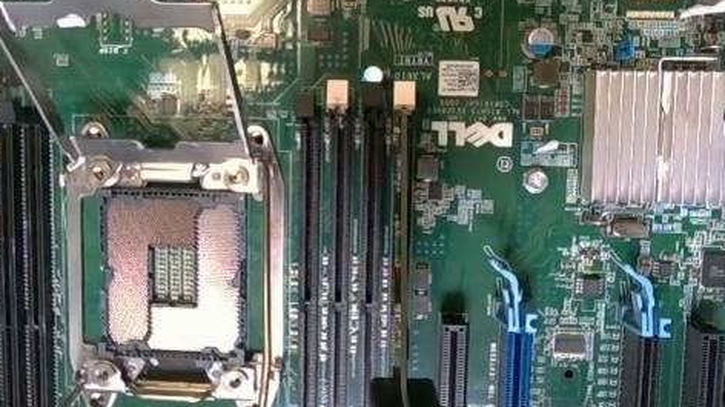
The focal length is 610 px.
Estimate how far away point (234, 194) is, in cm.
20.4
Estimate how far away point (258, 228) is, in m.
0.21
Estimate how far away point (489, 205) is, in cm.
20.1
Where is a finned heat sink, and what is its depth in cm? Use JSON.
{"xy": [664, 137], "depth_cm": 18.6}
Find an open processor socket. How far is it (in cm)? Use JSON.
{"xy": [174, 255], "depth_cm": 20.8}
